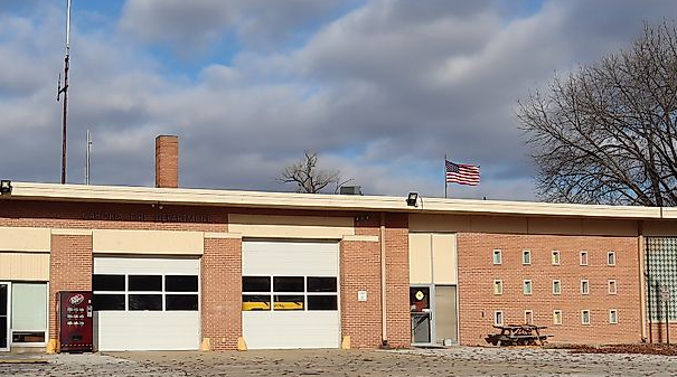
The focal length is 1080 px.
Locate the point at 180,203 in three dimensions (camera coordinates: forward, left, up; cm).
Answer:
(2968, 437, -40)

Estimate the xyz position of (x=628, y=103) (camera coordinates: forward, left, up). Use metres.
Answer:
(46.05, -12.23, 3.59)

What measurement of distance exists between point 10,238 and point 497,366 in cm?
1323

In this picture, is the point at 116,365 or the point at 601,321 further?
the point at 601,321

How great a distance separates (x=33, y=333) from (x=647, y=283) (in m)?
19.8

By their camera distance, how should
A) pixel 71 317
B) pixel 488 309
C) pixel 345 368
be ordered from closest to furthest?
pixel 345 368, pixel 71 317, pixel 488 309

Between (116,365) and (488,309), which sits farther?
(488,309)

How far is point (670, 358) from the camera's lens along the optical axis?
27216mm

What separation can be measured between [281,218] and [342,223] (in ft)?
6.32

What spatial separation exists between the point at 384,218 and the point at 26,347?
11060 mm

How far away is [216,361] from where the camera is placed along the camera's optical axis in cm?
2507

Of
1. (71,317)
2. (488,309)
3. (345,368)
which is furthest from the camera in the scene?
(488,309)

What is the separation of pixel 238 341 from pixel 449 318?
6903mm

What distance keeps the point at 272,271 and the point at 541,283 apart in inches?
351

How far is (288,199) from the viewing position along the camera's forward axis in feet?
101

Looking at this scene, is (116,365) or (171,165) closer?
(116,365)

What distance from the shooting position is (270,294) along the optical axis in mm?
31100

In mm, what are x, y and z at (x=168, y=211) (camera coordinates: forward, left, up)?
(30039, 4773, -660)

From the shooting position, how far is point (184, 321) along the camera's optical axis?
29934 millimetres

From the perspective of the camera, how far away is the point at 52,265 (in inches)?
1120

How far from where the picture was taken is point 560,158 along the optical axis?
46.5 metres

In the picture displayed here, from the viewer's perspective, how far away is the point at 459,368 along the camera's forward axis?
22.8 meters

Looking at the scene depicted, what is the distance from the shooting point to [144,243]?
29.6m
